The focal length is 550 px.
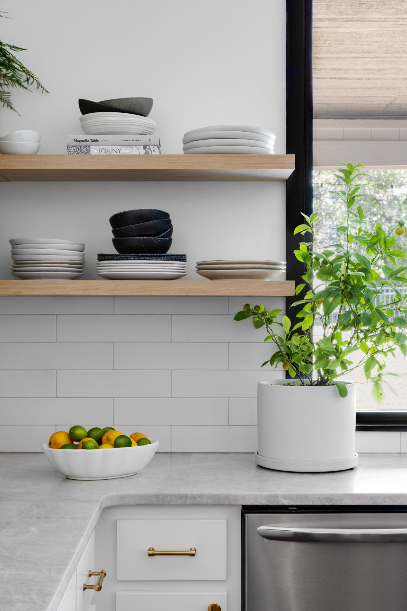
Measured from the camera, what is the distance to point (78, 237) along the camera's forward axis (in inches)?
77.8

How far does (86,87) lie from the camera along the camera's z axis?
199cm

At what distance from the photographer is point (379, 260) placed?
180cm

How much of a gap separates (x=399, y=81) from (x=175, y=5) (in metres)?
0.86

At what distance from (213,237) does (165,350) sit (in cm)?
44

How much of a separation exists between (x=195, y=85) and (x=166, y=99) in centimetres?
12

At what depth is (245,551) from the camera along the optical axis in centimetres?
143

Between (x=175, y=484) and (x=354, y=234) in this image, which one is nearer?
(x=175, y=484)

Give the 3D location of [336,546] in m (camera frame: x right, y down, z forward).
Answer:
(0.34, 0.61, 1.40)

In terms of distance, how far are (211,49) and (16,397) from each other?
1415 mm

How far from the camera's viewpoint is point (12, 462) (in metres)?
1.79

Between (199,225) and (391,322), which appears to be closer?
(391,322)

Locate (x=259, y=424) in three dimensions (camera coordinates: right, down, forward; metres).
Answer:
(0.17, 0.37, 1.71)

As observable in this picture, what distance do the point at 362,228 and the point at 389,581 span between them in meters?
1.15

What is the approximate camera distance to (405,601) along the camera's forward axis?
54.9 inches

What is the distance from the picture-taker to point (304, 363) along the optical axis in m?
1.74

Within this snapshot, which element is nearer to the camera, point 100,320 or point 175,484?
point 175,484

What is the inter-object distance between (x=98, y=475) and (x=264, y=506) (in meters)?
0.47

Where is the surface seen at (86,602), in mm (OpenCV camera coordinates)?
(-268, 678, 1266)

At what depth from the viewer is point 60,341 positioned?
77.2 inches

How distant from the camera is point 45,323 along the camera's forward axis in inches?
77.3
